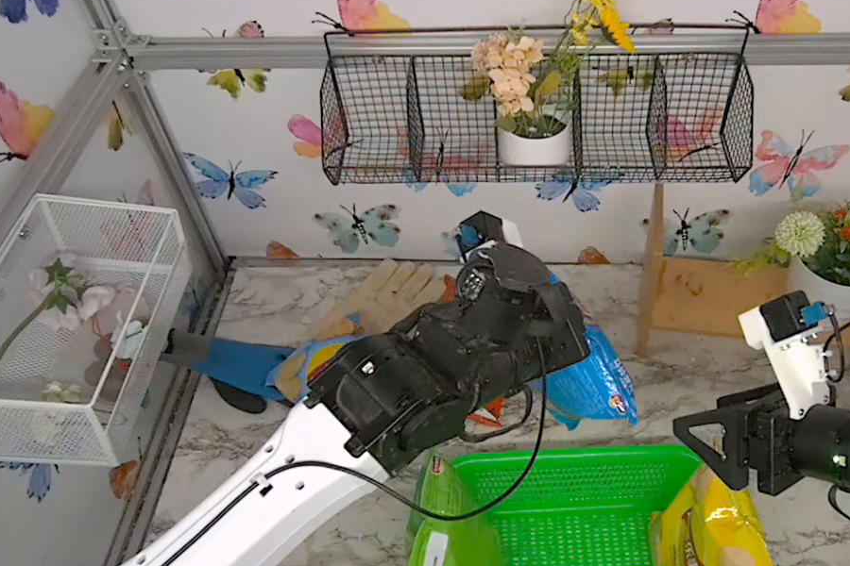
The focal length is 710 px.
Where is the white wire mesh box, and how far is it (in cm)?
(59, 357), 72.7 cm
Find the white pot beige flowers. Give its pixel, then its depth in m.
(528, 134), 0.933 m
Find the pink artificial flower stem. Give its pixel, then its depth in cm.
(65, 301), 75.8 cm
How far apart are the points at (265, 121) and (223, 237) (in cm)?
26.8
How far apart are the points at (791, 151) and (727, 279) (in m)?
0.224
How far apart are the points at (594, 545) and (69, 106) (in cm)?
84.5
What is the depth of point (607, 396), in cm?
68.7
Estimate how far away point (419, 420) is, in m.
0.447
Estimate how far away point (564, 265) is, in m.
1.234
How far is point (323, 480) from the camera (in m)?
0.426
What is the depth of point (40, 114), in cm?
84.3
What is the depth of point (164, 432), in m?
1.073
